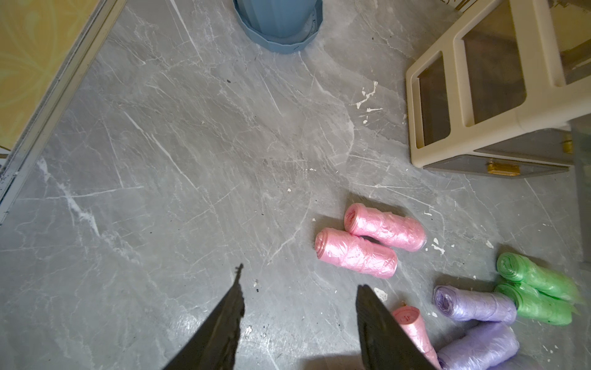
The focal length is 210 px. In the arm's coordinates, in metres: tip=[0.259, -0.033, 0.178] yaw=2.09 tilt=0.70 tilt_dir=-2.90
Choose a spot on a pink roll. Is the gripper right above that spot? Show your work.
Pink roll: at (343, 249)
Going straight down, the gripper lands at: (267, 252)
Offset right in the image ≈ 0.087 m
Offset up in the image ≈ 0.003 m
Image right, in the arm's axes = (cos(yaw), sin(yaw)) = (cos(2.09), sin(2.09)) = (-0.496, 0.868)
Image up, in the arm's axes = (-sin(yaw), cos(yaw)) = (-0.868, -0.496)
Move = offset right · image right + offset up · image up = 0.087 · (-0.496, 0.868) + 0.003 · (-0.868, -0.496) = (-0.046, 0.074) m
New position = tip + move = (0.259, -0.033) + (-0.046, 0.074) = (0.213, 0.041) m
Length of the move = √((-0.046)² + 0.074²) = 0.087 m
Lined up (within 0.02 m)? 0.087 ≥ 0.02, so no
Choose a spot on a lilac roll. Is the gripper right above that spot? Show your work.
Lilac roll: at (462, 305)
Going straight down, the gripper lands at: (267, 252)
Offset right in the image ≈ 0.247 m
Offset up in the image ≈ -0.065 m
Image right, in the arm's axes = (cos(yaw), sin(yaw)) = (cos(2.09), sin(2.09)) = (-0.496, 0.868)
Image up, in the arm's axes = (-sin(yaw), cos(yaw)) = (-0.868, -0.496)
Move = offset right · image right + offset up · image up = 0.247 · (-0.496, 0.868) + (-0.065) · (-0.868, -0.496) = (-0.066, 0.247) m
New position = tip + move = (0.259, -0.033) + (-0.066, 0.247) = (0.193, 0.214) m
Length of the move = √((-0.066)² + 0.247²) = 0.256 m
Lined up (within 0.02 m)? 0.256 ≥ 0.02, so no
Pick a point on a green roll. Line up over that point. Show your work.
Green roll: at (538, 306)
Going straight down, the gripper lands at: (267, 252)
Offset right in the image ≈ 0.375 m
Offset up in the image ≈ -0.076 m
Image right, in the arm's axes = (cos(yaw), sin(yaw)) = (cos(2.09), sin(2.09)) = (-0.496, 0.868)
Image up, in the arm's axes = (-sin(yaw), cos(yaw)) = (-0.868, -0.496)
Move = offset right · image right + offset up · image up = 0.375 · (-0.496, 0.868) + (-0.076) · (-0.868, -0.496) = (-0.120, 0.363) m
New position = tip + move = (0.259, -0.033) + (-0.120, 0.363) = (0.139, 0.330) m
Length of the move = √((-0.120)² + 0.363²) = 0.382 m
Lined up to begin with (within 0.02 m)? 0.382 ≥ 0.02, so no
